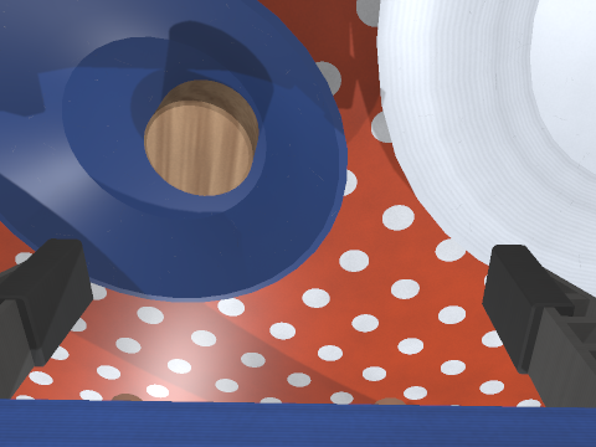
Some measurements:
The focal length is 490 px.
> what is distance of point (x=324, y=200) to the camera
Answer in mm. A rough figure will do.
188 mm.
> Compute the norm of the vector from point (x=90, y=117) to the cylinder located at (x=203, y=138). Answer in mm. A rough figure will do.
53 mm.
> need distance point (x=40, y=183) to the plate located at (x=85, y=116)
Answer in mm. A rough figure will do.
35 mm.
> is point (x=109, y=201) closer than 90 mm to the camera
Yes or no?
No.
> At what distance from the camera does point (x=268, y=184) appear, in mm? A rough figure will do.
203 mm.
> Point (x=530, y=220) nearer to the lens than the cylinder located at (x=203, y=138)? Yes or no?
No.
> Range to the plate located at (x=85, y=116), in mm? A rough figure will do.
192 mm.
